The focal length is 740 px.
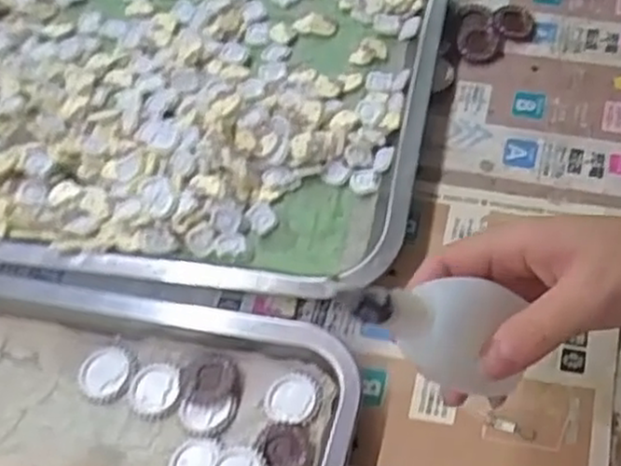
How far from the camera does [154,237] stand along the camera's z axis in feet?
1.42

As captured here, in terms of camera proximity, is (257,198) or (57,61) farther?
(57,61)

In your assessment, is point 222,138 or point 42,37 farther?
point 42,37

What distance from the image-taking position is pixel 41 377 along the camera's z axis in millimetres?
429

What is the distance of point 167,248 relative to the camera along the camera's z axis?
0.43 metres

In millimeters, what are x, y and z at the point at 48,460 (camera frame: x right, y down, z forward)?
(-126, 114, 407)

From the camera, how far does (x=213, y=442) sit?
1.272ft

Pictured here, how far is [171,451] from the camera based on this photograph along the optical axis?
392mm

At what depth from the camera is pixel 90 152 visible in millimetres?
476

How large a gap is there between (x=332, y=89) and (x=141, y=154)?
119mm

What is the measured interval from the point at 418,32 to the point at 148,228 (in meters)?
0.21

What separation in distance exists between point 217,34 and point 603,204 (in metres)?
0.28

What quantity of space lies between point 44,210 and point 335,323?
0.569 feet

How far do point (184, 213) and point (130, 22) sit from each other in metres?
0.17

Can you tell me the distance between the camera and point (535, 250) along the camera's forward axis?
0.921 ft

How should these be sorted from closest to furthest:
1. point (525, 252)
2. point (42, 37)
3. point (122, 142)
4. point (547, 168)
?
1. point (525, 252)
2. point (547, 168)
3. point (122, 142)
4. point (42, 37)

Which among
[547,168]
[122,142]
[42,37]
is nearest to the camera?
[547,168]

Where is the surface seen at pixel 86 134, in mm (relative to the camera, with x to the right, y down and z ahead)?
(-128, -59, 485)

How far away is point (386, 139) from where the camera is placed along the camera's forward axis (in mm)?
441

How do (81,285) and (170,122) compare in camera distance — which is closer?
(81,285)

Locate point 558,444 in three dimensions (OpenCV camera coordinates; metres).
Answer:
(0.125, 0.107, 0.355)

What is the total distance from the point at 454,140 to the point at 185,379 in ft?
0.67

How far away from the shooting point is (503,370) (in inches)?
10.72
